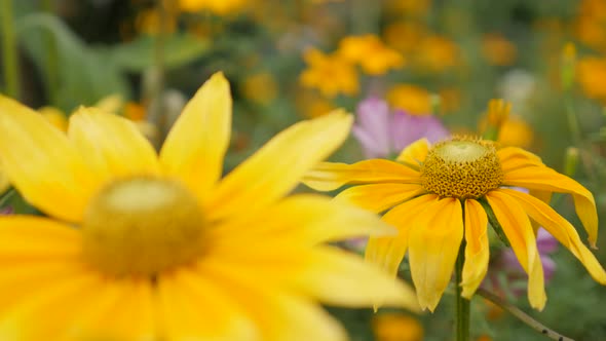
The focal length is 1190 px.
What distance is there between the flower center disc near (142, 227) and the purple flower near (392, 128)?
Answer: ~19.4 cm
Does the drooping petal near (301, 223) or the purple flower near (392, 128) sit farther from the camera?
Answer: the purple flower
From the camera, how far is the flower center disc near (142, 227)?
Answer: ~24.7 cm
